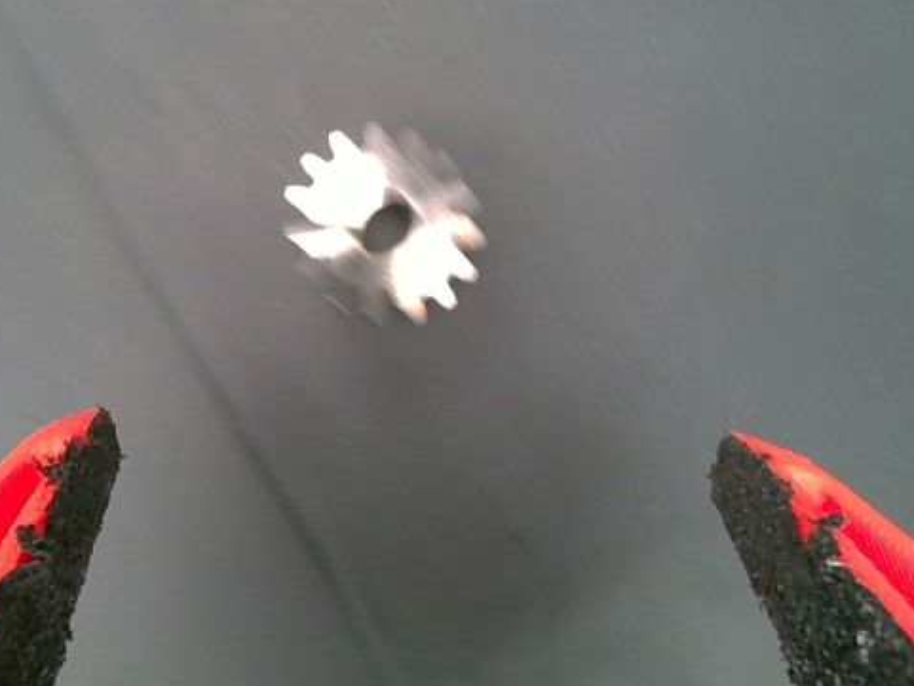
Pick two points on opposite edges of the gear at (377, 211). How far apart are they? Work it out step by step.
Real size ≈ 5.3 cm
Edge pixels: (304, 154), (469, 283)
Apparent size = √((469 − 304)² + (283 − 154)²) = 209 px
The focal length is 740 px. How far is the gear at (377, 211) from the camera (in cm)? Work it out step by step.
Depth = focal length × real size ÷ apparent size = 740 × 5.3 ÷ 209 = 18.8 cm
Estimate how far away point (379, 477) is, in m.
0.189
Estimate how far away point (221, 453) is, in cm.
18.7
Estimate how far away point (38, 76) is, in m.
0.179
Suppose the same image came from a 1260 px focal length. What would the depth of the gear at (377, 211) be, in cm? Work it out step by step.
Depth = focal length × real size ÷ apparent size = 1260 × 5.3 ÷ 209 = 32.0 cm
